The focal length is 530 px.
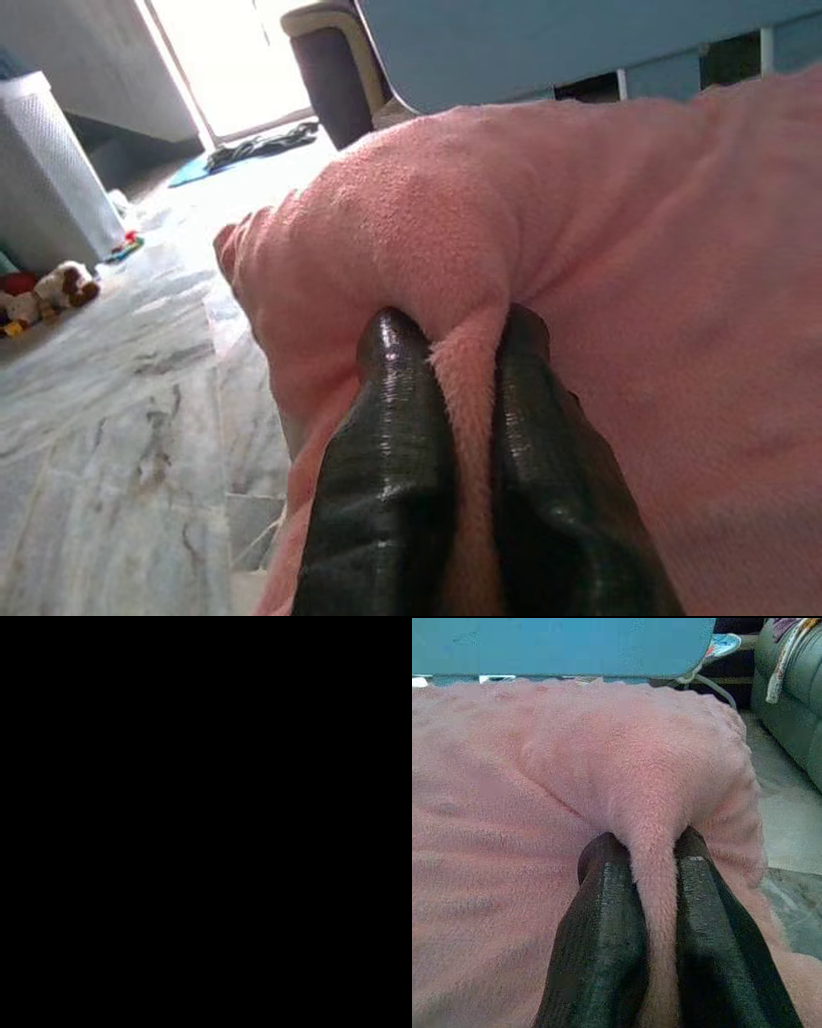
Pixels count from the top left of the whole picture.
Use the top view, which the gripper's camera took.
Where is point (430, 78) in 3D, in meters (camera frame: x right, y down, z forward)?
(0.008, -0.135, 0.298)

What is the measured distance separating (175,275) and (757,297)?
1.50 m

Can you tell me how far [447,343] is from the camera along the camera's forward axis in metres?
0.07

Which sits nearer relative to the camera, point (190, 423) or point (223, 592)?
point (223, 592)

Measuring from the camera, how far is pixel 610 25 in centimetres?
28.5

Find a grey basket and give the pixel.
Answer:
(53, 166)

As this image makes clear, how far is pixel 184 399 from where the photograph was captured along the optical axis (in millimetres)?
959

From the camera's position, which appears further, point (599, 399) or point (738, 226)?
point (738, 226)

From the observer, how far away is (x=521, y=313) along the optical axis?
0.08 meters

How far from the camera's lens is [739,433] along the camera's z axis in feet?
0.29

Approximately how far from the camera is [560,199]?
110 millimetres

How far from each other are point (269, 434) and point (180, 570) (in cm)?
22.1

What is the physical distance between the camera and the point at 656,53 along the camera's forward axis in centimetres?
29.2

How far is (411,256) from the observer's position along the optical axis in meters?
0.08

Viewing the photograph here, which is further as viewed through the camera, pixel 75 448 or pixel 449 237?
pixel 75 448

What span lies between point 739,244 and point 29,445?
1203 mm

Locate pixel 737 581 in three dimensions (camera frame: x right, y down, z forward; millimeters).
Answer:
(47, 39, 75)

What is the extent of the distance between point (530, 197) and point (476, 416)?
5.5 cm
